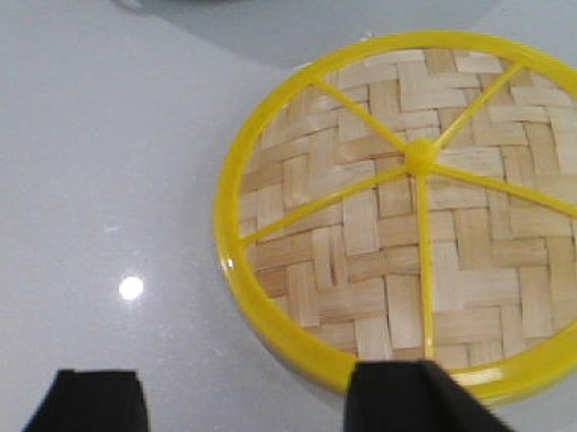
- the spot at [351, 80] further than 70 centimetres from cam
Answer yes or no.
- No
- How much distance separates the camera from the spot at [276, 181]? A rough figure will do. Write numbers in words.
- Forty centimetres
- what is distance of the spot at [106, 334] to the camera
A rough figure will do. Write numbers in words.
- Thirty-nine centimetres
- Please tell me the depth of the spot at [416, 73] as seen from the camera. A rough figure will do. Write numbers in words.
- Forty-two centimetres
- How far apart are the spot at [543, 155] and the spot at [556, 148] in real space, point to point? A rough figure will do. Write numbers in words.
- One centimetre
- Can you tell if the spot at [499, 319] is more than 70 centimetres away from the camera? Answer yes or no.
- No
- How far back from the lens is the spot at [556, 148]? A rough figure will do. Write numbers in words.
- Thirty-eight centimetres
